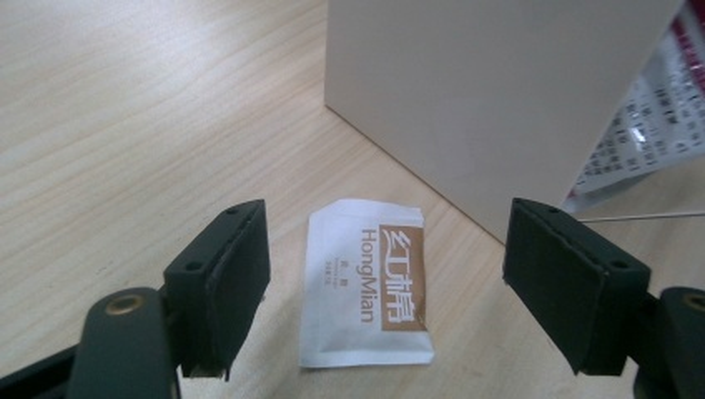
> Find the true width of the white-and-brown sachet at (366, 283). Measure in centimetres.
Probably around 4.9 cm.
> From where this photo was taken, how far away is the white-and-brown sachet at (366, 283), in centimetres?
14.3 cm or so.
